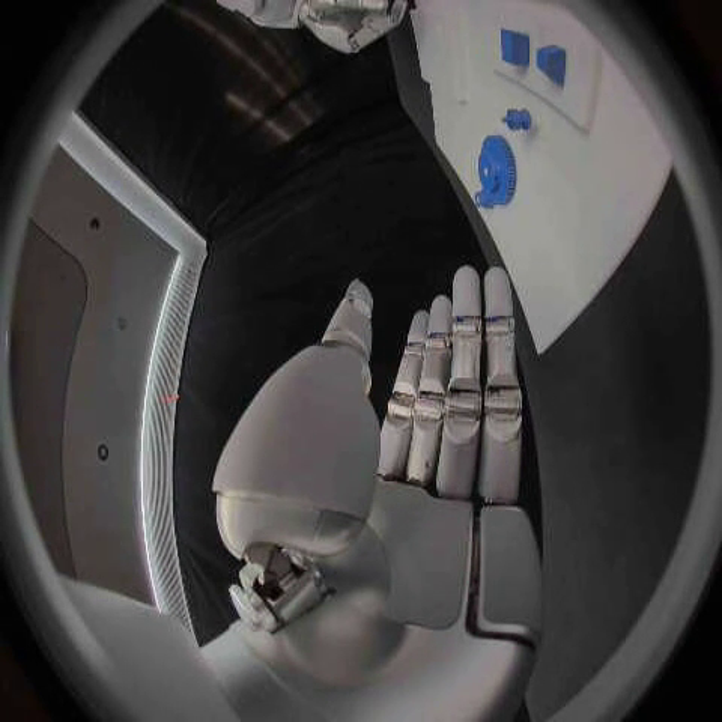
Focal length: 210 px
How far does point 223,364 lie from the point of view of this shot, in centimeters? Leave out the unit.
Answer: 106
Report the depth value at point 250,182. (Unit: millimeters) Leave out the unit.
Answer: 1264
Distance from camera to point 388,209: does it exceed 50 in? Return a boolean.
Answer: false
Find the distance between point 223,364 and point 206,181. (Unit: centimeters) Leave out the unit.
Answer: 131
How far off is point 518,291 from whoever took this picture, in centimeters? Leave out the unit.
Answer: 19
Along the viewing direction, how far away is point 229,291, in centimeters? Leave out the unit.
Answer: 120
